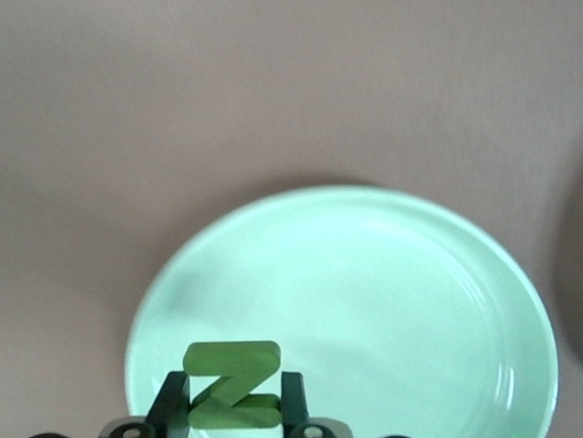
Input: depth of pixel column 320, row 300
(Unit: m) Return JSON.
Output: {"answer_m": 0.222}
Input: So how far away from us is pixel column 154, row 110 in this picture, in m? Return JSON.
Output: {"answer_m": 0.205}
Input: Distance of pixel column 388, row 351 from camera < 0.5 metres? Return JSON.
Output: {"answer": true}
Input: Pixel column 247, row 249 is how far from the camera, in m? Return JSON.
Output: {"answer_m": 0.211}
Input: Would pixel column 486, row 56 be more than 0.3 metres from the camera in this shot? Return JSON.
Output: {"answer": false}
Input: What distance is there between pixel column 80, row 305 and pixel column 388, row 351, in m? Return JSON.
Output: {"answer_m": 0.158}
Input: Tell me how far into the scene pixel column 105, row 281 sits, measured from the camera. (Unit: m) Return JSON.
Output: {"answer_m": 0.223}
